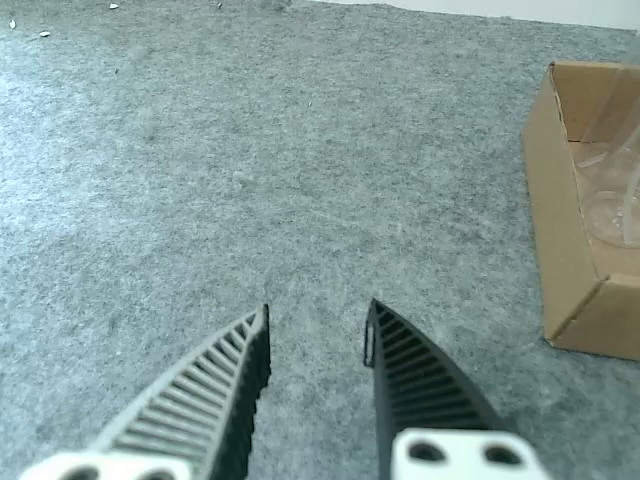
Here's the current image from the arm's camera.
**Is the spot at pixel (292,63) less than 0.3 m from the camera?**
no

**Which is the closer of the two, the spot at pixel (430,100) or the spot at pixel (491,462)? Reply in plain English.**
That would be the spot at pixel (491,462).

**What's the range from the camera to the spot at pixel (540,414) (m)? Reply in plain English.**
The spot at pixel (540,414) sits about 0.201 m away.

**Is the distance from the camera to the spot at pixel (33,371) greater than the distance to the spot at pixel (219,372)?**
yes

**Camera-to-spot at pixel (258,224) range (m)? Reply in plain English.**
Depth: 0.272 m.

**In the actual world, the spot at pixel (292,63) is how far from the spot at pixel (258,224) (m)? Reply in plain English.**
Looks like 0.172 m.

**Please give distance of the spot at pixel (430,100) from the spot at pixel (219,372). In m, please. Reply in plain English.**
Straight line: 0.298 m.

